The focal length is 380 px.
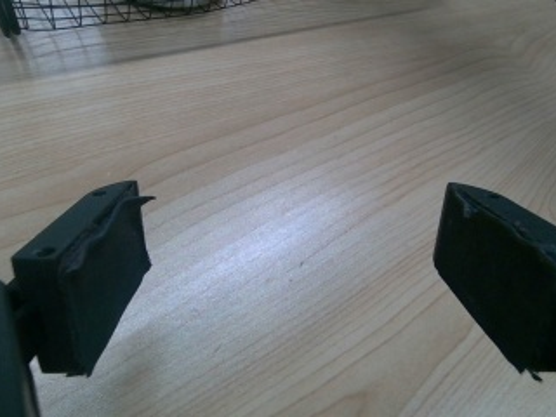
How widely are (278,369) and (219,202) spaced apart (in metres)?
0.075

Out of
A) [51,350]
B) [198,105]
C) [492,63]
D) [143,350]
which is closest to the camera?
[51,350]

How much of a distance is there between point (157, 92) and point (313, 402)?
0.536ft

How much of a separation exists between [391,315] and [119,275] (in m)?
0.119

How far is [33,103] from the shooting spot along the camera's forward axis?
17.2cm

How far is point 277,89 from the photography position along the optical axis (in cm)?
22.4

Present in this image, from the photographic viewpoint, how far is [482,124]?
0.264 meters

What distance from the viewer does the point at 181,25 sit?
0.234 metres

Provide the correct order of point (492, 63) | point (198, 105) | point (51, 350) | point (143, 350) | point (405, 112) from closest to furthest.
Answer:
point (51, 350), point (143, 350), point (198, 105), point (405, 112), point (492, 63)

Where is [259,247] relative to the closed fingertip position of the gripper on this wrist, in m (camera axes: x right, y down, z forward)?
(-0.014, 0.009, 0.050)

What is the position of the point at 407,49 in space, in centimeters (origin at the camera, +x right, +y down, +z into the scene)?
(10.0, -12.3, 29.3)

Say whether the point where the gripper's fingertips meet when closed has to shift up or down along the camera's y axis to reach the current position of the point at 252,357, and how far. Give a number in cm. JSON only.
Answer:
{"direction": "down", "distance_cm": 4.7}

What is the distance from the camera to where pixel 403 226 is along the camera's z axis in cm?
19.3

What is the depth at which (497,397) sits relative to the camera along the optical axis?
15.6 centimetres

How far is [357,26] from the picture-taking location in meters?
0.291

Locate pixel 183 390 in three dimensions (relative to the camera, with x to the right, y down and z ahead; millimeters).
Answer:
(-32, 61, 126)

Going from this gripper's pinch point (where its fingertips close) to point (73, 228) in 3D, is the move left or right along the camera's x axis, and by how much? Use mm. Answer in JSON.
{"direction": "left", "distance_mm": 48}

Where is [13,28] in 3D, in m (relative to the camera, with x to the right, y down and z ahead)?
(-0.132, -0.090, 0.183)

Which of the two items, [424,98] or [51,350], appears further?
[424,98]

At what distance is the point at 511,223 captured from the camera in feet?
0.260

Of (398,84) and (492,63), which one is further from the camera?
(492,63)

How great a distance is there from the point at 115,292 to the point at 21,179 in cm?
9.8

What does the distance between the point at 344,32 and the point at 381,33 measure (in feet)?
0.112

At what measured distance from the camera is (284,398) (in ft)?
0.438

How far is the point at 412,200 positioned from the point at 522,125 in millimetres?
140

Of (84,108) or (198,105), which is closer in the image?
(84,108)

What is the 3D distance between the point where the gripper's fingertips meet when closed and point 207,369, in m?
0.061
